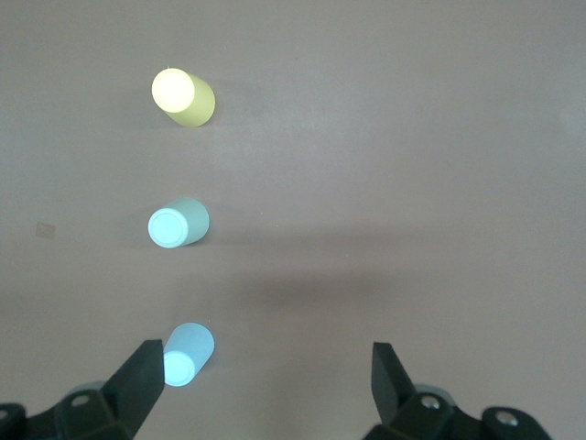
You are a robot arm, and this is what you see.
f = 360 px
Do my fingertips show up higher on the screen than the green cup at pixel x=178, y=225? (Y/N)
N.
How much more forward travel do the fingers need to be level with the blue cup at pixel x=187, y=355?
Roughly 33.3 centimetres.
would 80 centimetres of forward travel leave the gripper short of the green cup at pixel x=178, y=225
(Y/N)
N.
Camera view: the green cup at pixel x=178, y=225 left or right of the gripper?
Left.
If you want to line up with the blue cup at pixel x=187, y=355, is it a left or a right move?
Left.
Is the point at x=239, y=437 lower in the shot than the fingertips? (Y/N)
Y.
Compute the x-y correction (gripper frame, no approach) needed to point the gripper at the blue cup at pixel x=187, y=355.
14.3 centimetres left, then 17.5 centimetres down.
